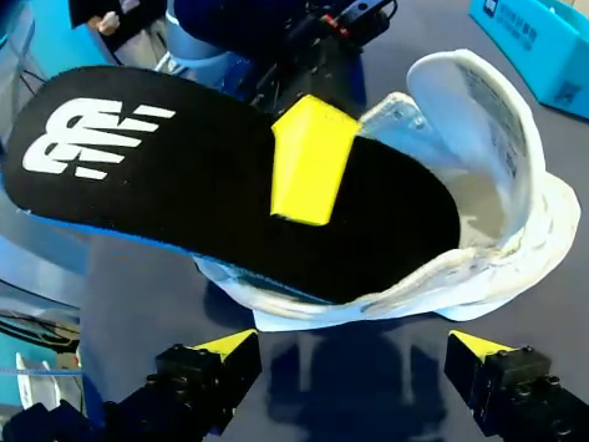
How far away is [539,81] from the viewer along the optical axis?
0.212 m

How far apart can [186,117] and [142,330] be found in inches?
9.35

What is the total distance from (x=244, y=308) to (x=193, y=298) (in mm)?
54

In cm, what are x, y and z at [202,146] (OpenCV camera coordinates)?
(-3.0, -2.3, 7.7)

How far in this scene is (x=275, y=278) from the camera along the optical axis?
0.084 meters

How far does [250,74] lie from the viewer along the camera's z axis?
141 millimetres

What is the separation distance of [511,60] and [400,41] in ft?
0.661

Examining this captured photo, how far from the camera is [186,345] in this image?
0.204 meters

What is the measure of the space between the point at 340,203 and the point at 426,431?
0.182 metres

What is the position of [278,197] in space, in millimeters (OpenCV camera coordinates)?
(-5, -8, 84)

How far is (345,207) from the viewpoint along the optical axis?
99mm

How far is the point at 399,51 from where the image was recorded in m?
0.312

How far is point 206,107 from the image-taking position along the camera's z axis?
0.078 meters

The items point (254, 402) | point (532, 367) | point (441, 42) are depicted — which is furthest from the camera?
point (441, 42)

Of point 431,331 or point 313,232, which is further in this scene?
point 431,331

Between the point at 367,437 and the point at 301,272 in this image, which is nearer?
the point at 301,272

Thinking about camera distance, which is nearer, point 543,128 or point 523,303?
point 523,303

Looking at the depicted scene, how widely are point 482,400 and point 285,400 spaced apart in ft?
0.511

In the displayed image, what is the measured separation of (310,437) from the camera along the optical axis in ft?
0.493

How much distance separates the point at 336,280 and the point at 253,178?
0.047 m

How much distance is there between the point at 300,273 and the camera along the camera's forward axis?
87 millimetres

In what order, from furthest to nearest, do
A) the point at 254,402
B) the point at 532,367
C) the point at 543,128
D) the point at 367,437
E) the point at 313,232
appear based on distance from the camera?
the point at 543,128 → the point at 254,402 → the point at 367,437 → the point at 313,232 → the point at 532,367

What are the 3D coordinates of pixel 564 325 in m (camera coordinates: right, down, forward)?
(0.233, 0.092, 0.123)
